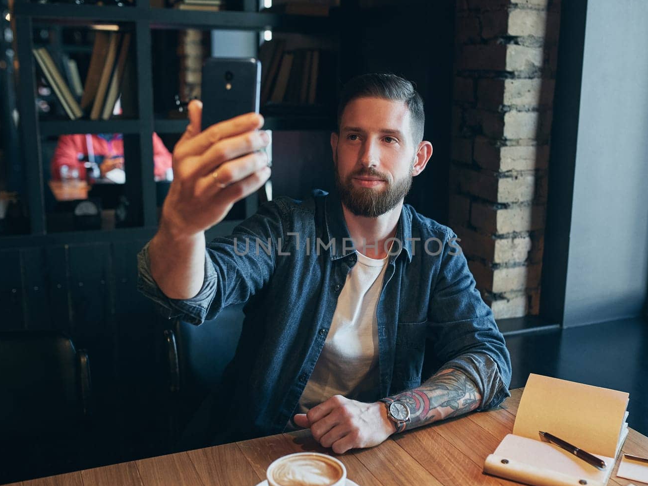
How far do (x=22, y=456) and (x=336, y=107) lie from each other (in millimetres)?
1749

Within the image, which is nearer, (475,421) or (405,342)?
(475,421)

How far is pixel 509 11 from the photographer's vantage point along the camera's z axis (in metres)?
2.09

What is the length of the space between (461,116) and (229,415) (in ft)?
4.34

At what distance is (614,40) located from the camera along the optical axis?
2.12m

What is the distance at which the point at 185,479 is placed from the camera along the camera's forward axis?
110 centimetres

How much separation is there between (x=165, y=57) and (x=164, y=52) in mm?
31

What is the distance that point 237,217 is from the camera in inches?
108

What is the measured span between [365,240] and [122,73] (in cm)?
133

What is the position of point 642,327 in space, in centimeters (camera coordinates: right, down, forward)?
(108, 29, 228)

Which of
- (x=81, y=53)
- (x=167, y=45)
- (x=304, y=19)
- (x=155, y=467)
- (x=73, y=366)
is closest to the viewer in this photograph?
(x=155, y=467)

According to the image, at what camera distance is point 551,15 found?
7.09ft

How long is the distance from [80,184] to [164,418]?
1.72 m

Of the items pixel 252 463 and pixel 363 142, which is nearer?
pixel 252 463

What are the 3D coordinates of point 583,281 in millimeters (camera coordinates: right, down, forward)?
(871, 130, 2270)

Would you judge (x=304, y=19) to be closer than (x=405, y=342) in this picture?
No

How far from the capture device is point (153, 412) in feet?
8.68

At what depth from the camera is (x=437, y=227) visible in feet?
5.72

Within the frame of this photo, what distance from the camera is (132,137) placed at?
2586 mm

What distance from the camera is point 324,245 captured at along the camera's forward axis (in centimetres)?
163

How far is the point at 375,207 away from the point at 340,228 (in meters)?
0.10

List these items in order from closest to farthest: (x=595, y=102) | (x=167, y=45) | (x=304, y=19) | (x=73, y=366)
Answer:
(x=73, y=366)
(x=595, y=102)
(x=304, y=19)
(x=167, y=45)

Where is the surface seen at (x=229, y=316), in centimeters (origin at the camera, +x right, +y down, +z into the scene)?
(-24, 19, 173)
